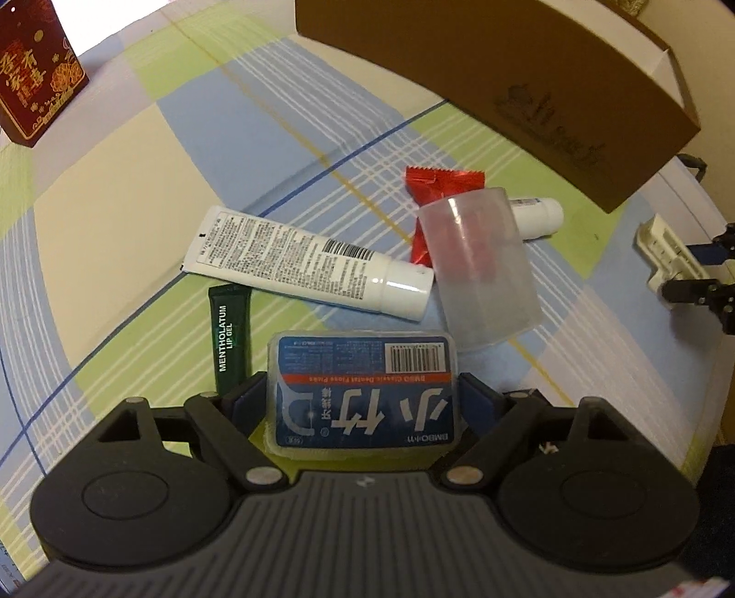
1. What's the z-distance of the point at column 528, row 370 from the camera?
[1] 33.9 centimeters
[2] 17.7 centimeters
[2]
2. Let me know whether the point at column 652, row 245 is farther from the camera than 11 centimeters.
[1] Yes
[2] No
[1]
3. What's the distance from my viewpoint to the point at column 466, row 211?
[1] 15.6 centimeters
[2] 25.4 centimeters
[1]
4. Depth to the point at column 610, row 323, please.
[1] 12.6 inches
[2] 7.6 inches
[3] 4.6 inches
[2]
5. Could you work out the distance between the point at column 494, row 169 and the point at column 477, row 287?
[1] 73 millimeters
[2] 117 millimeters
[2]
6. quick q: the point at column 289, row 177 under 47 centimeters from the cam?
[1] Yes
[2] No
[1]
